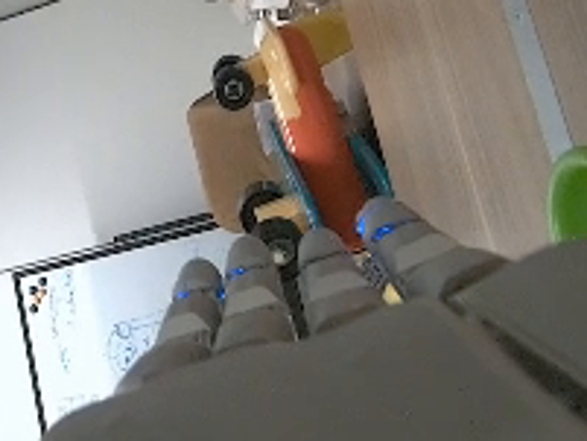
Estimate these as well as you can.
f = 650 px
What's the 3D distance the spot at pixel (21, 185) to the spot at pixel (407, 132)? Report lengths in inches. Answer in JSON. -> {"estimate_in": 81.1}
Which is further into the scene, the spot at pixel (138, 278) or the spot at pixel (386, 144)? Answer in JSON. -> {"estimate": "spot at pixel (138, 278)"}
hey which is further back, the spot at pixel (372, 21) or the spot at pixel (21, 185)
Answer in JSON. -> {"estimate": "spot at pixel (21, 185)"}
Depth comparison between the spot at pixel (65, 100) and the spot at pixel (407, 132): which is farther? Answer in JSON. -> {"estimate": "spot at pixel (65, 100)"}
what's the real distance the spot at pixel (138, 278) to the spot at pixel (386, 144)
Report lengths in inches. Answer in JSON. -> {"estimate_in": 63.1}
